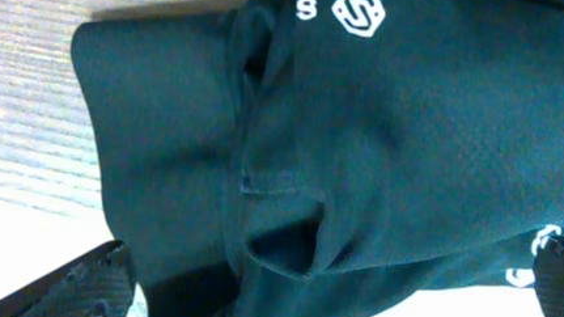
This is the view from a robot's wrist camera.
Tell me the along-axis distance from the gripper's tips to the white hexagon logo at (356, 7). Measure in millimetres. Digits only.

74

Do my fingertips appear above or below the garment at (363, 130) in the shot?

below

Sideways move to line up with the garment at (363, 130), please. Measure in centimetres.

right 1.0

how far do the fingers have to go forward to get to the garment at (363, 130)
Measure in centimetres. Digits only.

5.5

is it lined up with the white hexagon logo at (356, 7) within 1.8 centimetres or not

no

